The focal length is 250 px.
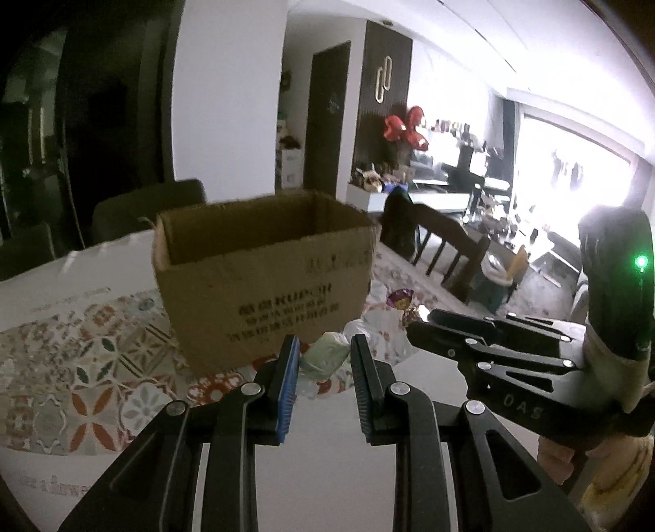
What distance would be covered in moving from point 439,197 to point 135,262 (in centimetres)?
319.6

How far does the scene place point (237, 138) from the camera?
1183mm

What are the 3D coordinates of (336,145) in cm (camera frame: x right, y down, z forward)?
(14.3, -156.4, 267.4)

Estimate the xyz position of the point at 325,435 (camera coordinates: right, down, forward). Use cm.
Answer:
(0.1, 15.7, 21.7)

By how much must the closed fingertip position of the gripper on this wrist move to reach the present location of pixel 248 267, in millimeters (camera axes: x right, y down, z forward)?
(-64, -44, 78)

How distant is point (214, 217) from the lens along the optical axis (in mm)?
302

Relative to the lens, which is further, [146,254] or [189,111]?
[189,111]

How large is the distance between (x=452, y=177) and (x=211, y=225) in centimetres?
391.8

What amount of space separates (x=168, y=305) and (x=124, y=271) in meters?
0.362

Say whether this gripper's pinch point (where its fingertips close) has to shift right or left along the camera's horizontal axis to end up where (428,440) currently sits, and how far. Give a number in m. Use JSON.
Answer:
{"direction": "right", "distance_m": 0.028}

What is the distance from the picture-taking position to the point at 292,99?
3.211m

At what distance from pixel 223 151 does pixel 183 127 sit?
279 mm

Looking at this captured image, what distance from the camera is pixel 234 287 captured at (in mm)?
211

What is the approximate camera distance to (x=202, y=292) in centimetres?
19.7

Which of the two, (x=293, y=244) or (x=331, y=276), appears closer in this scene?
(x=293, y=244)

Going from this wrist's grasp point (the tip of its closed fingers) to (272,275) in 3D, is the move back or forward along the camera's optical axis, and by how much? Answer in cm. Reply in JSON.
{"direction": "forward", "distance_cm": 9.5}

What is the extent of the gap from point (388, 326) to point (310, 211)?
0.684 ft

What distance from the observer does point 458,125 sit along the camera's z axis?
2.739 metres

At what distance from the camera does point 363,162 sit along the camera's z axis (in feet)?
8.273

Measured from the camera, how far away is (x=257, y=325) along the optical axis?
250 mm

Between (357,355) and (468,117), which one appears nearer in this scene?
(357,355)

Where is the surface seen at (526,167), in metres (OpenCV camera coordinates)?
(3.504, -1.921, 2.989)

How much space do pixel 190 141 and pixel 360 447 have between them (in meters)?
1.437

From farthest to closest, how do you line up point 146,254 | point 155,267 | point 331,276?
1. point 146,254
2. point 331,276
3. point 155,267

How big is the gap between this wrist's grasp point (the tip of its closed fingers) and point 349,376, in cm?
17.4

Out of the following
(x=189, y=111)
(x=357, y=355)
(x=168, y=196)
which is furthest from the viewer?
(x=189, y=111)

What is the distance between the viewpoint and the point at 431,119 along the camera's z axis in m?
2.524
